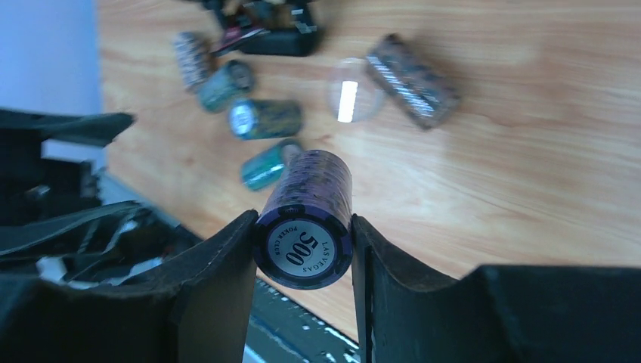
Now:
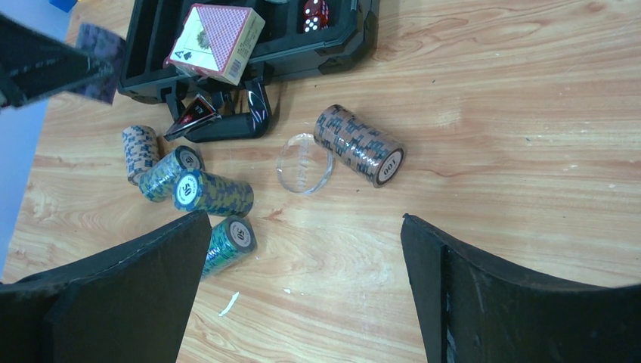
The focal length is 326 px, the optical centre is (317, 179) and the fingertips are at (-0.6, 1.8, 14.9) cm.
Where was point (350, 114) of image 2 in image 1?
[406, 49]
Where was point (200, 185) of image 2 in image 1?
[255, 118]
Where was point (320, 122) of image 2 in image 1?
[373, 56]
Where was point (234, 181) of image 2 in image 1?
[285, 105]
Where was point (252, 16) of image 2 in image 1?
out of view
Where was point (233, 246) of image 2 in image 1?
[287, 168]
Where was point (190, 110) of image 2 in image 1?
[237, 21]
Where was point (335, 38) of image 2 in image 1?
out of view
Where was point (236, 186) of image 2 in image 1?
[286, 111]
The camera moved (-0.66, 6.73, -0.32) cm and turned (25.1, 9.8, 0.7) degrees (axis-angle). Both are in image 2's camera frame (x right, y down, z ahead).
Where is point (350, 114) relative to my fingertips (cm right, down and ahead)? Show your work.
In image 1: (406, 49)
Lens distortion: small
Corrected for the turn = (406, 49) rotated by (-25.1, -9.8, -0.7) degrees = (343, 199)
Shift in y = 199 − 114 = 85 px
Pixels from centre = 199 − 179 = 20 px
Depth = (focal length × move down − pixels from centre × move ahead) / shift = (326 × 6.73 − 20 × (-0.32)) / 85 = (2193.98 − (-6.4)) / 85 = 2200.38 / 85 = 25.9 cm
Right of the camera = (x − centre x) × depth / focal length = (350 − 317) × 25.9 / 326 = 2.6 cm
Down from the camera = (y − centre y) × depth / focal length = (114 − 179) × 25.9 / 326 = -5.2 cm
Offset = (right, down, depth) − fingertips = (2.6, -5.2, 25.9) − (-0.6, 1.8, 14.9) = (3.2, -7.0, 11.0) cm
Would closing now pinch that exact spot? no
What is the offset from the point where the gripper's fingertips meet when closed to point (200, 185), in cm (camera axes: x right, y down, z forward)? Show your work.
In image 1: (255, 118)
Lens distortion: small
Corrected for the turn = (255, 118) rotated by (-25.1, -9.8, -0.7) degrees = (192, 265)
Shift in y = 265 − 185 = 80 px
Pixels from centre = 265 − 179 = 86 px
Depth = (focal length × move down − pixels from centre × move ahead) / shift = (326 × 6.73 − 86 × (-0.32)) / 80 = (2193.98 − (-27.52)) / 80 = 2221.5 / 80 = 27.8 cm
Right of the camera = (x − centre x) × depth / focal length = (200 − 317) × 27.8 / 326 = -10.0 cm
Down from the camera = (y − centre y) × depth / focal length = (185 − 179) × 27.8 / 326 = 0.5 cm
Offset = (right, down, depth) − fingertips = (-10.0, 0.5, 27.8) − (-0.6, 1.8, 14.9) = (-9.4, -1.3, 12.9) cm
Would closing now pinch that exact spot? no
